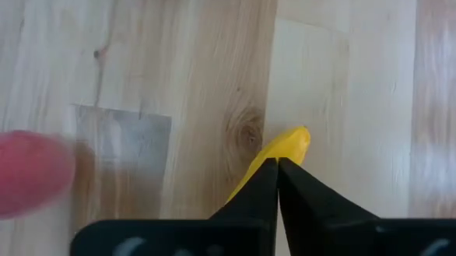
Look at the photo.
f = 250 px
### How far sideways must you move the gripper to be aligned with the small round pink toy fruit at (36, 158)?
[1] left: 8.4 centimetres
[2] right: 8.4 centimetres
1

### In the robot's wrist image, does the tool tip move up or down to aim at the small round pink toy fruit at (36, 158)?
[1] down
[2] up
2

